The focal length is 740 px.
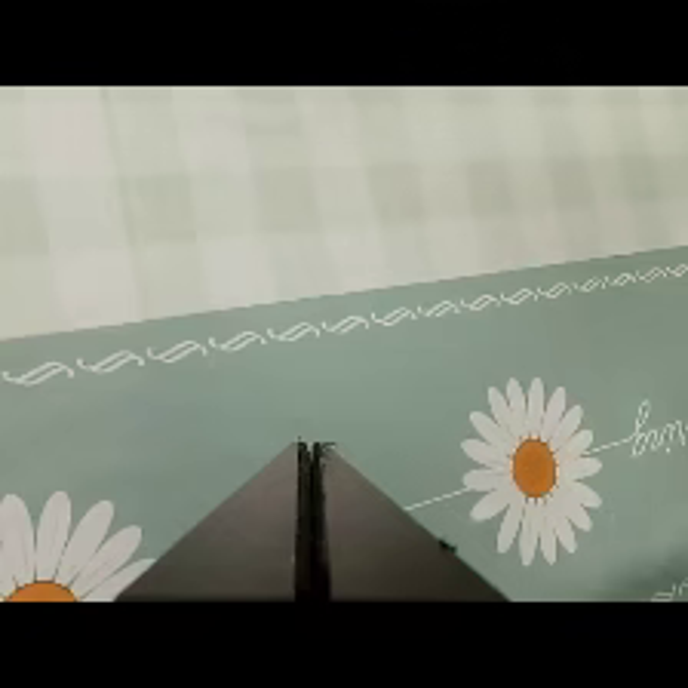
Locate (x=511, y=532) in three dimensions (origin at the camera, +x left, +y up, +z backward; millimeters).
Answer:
(-121, -112, -467)

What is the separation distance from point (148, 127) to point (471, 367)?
0.243 m

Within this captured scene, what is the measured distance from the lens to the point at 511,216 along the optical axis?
51.4cm

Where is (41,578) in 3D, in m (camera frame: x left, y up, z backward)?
(0.127, -0.102, -0.337)

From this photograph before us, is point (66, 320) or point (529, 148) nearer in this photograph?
point (66, 320)

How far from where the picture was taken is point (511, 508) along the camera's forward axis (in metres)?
0.471

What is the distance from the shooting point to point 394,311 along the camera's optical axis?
455mm

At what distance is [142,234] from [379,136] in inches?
6.80

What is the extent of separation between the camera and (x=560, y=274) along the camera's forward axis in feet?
1.730

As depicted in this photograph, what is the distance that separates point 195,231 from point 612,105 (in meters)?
0.372

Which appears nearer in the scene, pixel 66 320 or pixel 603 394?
pixel 66 320

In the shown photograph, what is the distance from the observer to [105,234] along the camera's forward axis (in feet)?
1.241

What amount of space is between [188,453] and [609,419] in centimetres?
31.1

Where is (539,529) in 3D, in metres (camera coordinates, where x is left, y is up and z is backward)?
(-0.142, -0.113, -0.479)

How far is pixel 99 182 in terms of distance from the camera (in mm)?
382

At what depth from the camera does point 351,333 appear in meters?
0.438

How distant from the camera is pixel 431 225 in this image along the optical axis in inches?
18.87

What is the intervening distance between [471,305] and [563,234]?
10.7cm

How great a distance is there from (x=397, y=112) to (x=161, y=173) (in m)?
0.171

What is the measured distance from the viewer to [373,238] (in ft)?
1.498

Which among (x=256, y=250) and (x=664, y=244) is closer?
(x=256, y=250)
